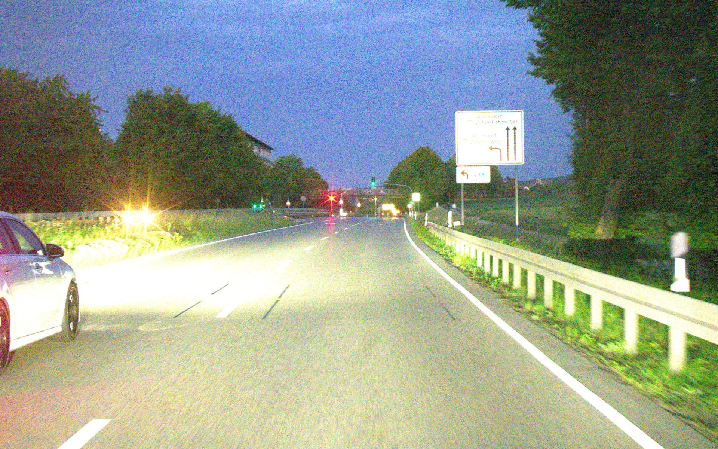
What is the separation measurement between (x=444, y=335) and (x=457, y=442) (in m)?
6.35

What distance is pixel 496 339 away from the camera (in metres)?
14.1

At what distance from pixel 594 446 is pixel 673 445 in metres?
0.49

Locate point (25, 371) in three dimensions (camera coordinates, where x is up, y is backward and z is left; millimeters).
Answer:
(-1301, -11104, 2865)

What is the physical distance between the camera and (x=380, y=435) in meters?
8.45

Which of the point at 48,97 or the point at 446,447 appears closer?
the point at 446,447

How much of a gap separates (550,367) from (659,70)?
16116 mm

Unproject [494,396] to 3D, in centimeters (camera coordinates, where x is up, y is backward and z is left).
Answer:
(-137, -1005, -108)

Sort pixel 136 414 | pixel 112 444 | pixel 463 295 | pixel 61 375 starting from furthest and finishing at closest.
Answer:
1. pixel 463 295
2. pixel 61 375
3. pixel 136 414
4. pixel 112 444

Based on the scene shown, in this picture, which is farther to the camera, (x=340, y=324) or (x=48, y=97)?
(x=48, y=97)

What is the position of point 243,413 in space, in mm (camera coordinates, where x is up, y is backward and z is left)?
(-1376, -9168, 809)

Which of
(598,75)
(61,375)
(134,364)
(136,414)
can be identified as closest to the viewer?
(136,414)

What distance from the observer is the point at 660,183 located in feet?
91.9

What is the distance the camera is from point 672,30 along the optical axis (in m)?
25.1

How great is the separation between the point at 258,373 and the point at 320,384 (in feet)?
2.67

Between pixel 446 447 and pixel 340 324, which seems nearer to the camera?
pixel 446 447

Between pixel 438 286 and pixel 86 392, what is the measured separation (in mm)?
12947

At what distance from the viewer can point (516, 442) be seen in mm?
8046

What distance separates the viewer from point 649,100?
2595cm

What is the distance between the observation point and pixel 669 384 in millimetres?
10798

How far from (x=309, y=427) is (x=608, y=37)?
20.4 meters

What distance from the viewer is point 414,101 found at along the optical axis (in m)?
48.1

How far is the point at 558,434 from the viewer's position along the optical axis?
845 cm
